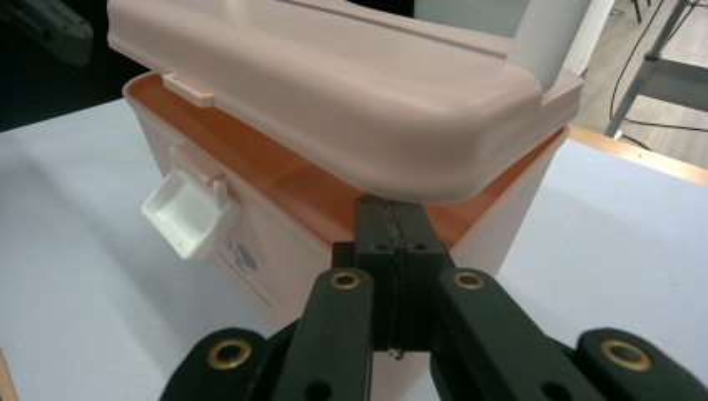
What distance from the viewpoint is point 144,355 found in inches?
8.70

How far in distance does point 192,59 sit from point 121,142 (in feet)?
1.132

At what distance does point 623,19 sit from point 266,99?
3969 mm

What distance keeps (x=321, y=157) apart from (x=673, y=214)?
0.376m

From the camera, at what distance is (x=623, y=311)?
246 mm

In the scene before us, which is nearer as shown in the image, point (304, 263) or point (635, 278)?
point (304, 263)

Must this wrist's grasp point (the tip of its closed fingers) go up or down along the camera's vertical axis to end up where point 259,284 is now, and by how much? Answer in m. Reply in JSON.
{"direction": "down", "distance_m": 0.041}

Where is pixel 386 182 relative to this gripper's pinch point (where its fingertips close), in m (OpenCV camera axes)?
(-0.002, -0.010, -0.037)

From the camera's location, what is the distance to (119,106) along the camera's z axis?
46.4cm

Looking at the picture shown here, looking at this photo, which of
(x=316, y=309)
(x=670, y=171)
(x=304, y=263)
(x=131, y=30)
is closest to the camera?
(x=316, y=309)

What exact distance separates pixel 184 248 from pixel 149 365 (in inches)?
4.47

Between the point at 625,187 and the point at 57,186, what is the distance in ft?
1.780

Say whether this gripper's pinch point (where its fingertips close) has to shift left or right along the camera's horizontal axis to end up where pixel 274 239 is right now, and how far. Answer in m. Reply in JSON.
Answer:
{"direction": "left", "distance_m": 0.041}

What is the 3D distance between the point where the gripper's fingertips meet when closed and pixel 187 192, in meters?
0.100

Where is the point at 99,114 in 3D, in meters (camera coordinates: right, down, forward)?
(-0.314, -0.106, 0.445)

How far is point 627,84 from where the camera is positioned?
2025 millimetres

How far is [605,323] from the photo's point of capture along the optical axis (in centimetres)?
24.0

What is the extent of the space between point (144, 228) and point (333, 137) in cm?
28.0

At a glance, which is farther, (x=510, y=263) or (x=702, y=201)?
(x=702, y=201)

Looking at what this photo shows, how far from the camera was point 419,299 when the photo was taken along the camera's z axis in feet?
0.249

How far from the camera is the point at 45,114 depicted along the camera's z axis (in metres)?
0.468

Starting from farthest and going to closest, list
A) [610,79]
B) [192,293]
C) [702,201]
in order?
[610,79] → [702,201] → [192,293]

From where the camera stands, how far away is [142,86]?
0.215 m

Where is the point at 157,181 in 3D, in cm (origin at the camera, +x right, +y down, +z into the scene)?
(-18.8, -1.8, 34.7)

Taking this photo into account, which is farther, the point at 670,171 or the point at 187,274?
the point at 670,171

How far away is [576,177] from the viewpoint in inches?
14.16

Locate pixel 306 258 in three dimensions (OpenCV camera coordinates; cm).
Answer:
(-1.6, 2.0, 12.7)
